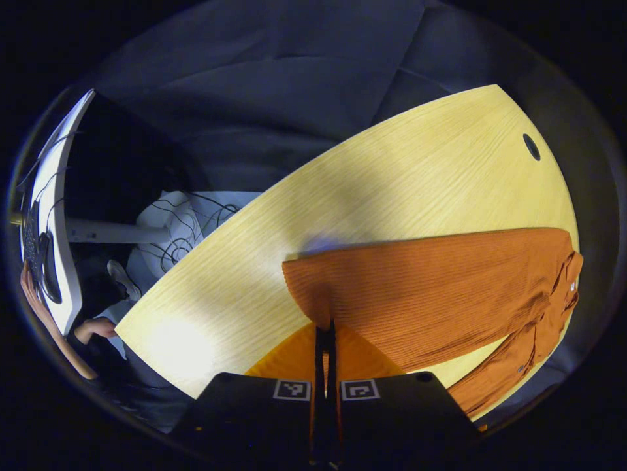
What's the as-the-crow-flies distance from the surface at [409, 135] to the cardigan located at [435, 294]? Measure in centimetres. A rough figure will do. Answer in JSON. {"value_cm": 14}
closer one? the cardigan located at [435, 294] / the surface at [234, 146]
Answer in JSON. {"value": "cardigan located at [435, 294]"}
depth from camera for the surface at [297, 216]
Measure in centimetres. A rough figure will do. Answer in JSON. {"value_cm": 13}
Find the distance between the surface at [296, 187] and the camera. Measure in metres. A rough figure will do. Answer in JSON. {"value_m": 0.13}
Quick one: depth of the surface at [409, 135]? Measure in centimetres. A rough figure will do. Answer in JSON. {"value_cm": 14}
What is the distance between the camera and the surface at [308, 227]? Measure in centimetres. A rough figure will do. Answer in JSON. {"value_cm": 13}
